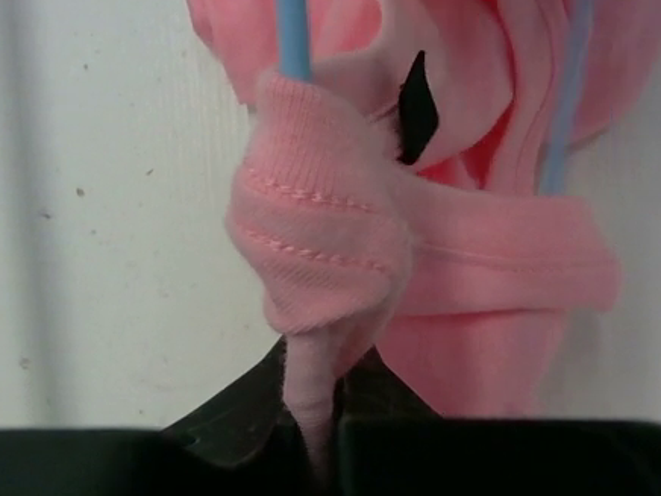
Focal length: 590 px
Guess how far point column 162, row 296 is from the lens. In cm, please.
32.5
Which one is more distant from the lens: point column 397, row 393 or point column 3, row 135?
point column 3, row 135
Tell me by how much point column 115, row 164 is farther from the camera than point column 617, row 47. In cm, please.
8.8
Out of point column 169, row 373 and point column 645, row 179, which one is the farther away?
point column 169, row 373
Please estimate how far point column 162, row 296 lies from point column 3, row 135. In cm, please.
14.1
How far do you reckon point column 617, row 47 is from point column 115, row 164? In cm, please.
25.8
